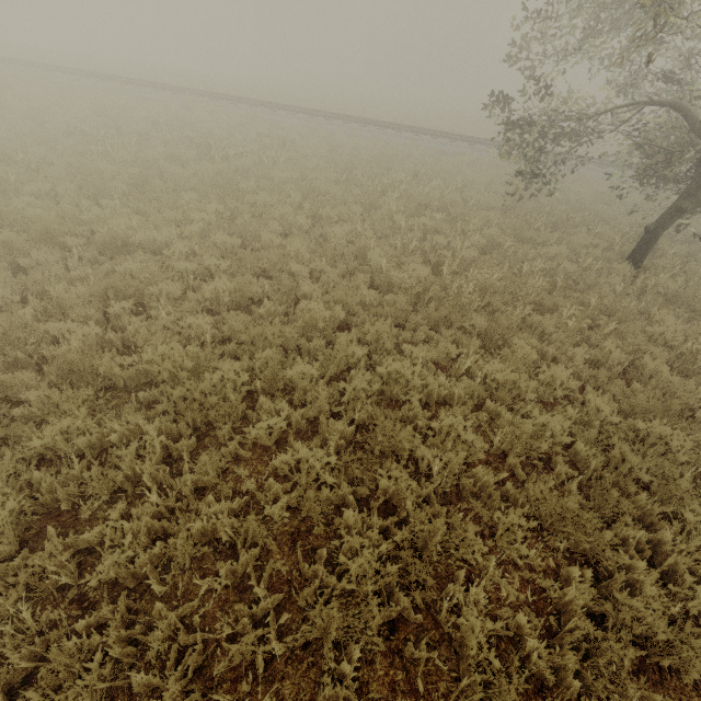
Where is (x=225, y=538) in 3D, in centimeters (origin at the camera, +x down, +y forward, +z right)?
(185, 345, -123)

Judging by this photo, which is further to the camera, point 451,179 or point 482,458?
point 451,179

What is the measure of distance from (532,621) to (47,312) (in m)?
8.04

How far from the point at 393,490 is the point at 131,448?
117 inches

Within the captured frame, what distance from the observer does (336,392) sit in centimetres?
500

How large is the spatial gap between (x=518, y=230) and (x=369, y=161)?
7145 mm

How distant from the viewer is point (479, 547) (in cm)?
367

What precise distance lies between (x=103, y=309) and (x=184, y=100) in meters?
21.4

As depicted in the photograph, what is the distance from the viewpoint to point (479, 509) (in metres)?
4.23

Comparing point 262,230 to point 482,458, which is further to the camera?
point 262,230

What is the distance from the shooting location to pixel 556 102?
1039cm

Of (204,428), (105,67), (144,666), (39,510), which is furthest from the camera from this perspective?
(105,67)

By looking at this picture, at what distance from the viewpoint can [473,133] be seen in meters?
26.9

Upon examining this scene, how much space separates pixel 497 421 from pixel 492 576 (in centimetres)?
200

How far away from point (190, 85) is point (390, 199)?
25.1 metres

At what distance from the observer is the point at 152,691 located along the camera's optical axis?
2.79 metres

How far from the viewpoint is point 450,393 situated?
5.48 meters

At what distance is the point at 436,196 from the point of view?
12.6 metres

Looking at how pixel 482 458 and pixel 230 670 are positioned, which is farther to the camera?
pixel 482 458

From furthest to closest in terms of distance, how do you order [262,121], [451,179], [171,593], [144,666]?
[262,121]
[451,179]
[171,593]
[144,666]

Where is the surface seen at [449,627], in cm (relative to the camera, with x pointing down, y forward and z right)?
(264, 334, 95)

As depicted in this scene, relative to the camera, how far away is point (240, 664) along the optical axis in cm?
297

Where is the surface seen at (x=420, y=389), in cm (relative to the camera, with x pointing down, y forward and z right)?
(57, 516, 102)
